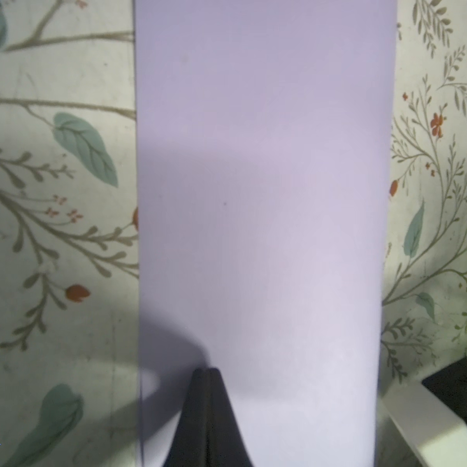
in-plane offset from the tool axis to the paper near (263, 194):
22 mm to the right, 56 mm up.
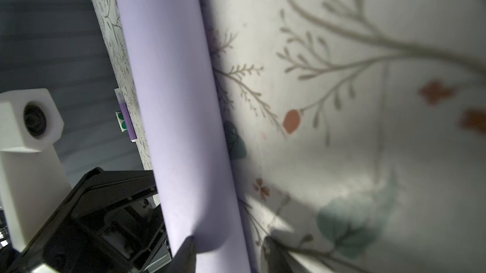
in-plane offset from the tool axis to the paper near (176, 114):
23 mm to the left, 59 mm up.
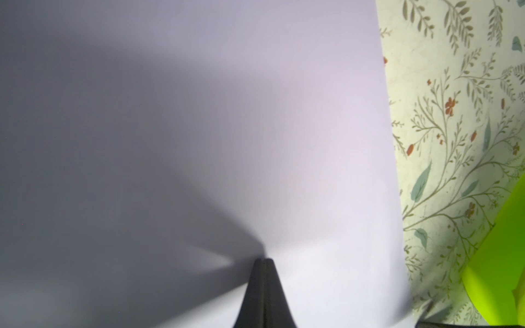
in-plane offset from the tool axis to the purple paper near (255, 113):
3 mm to the left, 69 mm up.
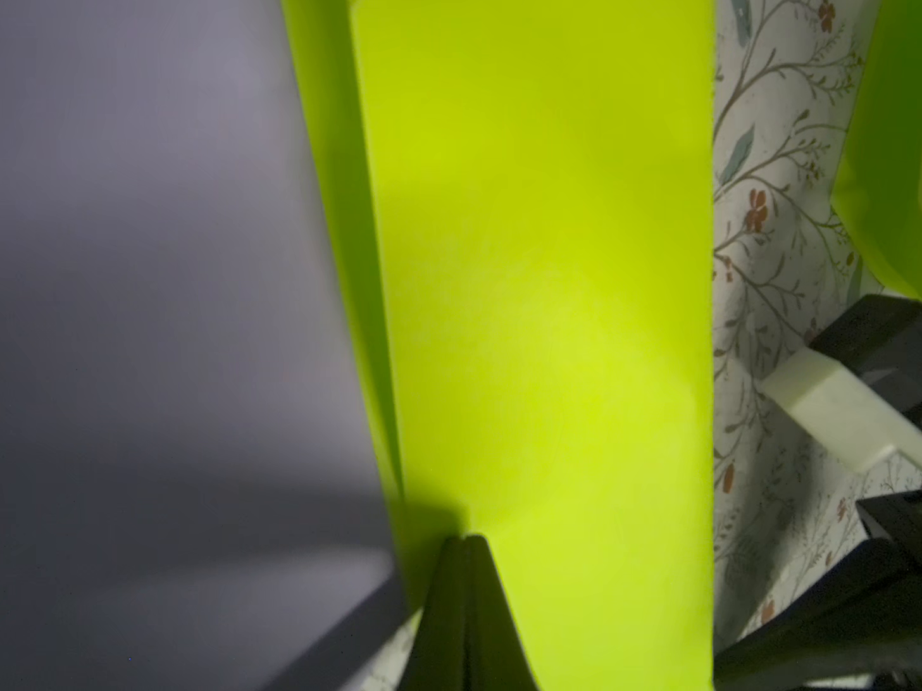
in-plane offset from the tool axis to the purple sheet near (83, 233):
52 mm to the left, 71 mm up.
